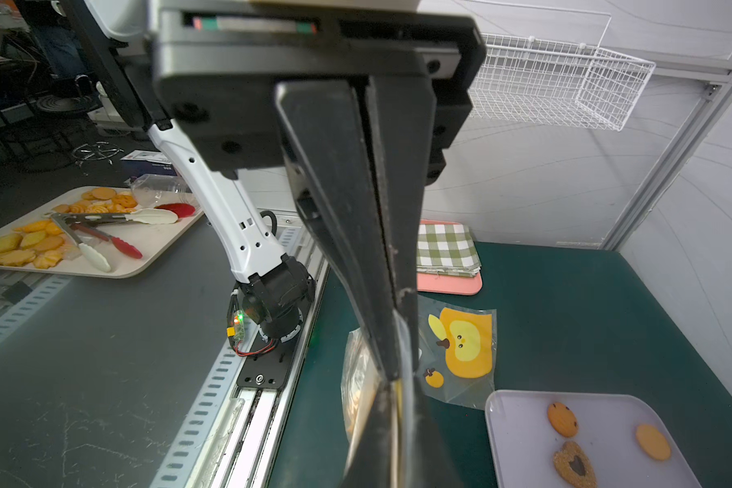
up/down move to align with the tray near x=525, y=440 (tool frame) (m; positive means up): -0.333
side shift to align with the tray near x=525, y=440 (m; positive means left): -0.185
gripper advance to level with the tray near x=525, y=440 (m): 0.171
